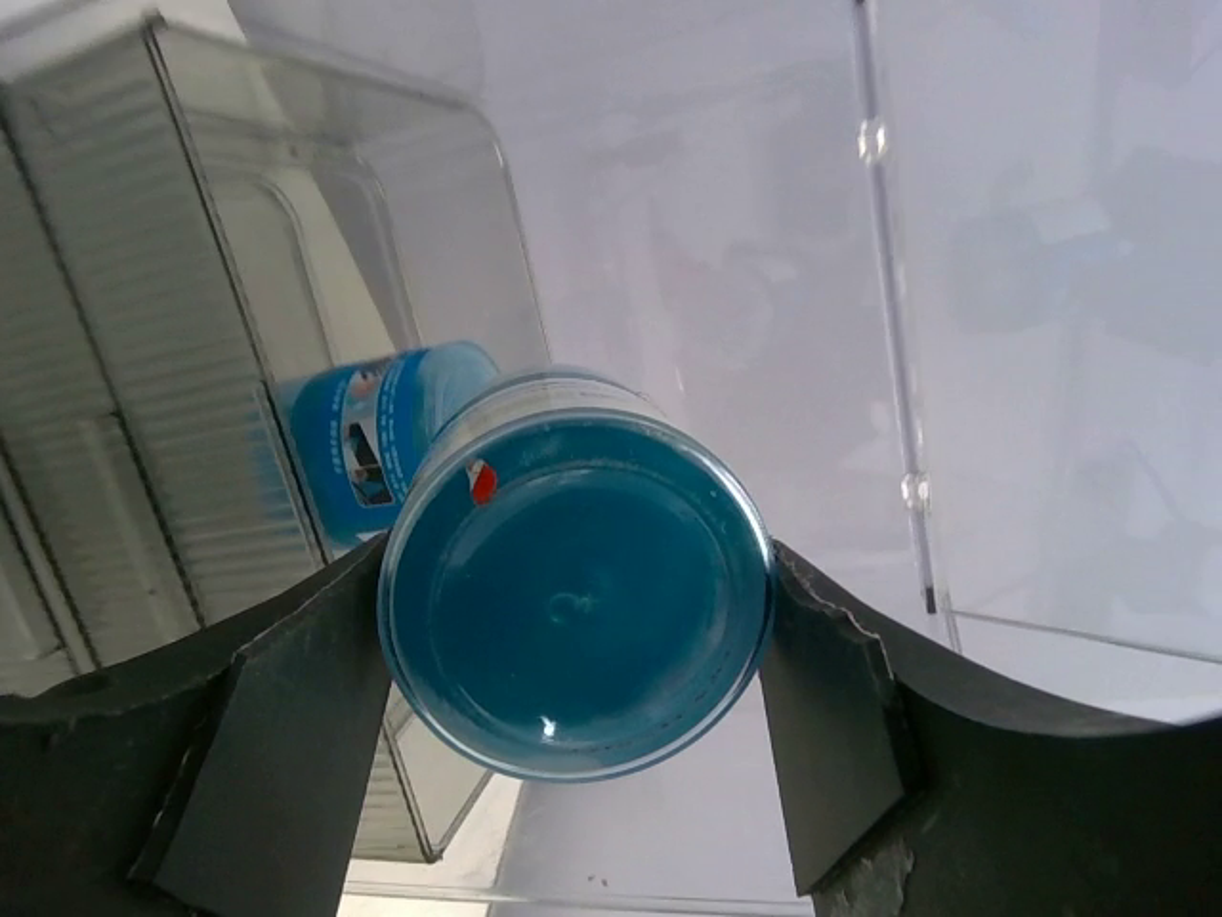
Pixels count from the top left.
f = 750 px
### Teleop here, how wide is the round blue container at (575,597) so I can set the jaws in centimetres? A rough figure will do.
About 6 cm.

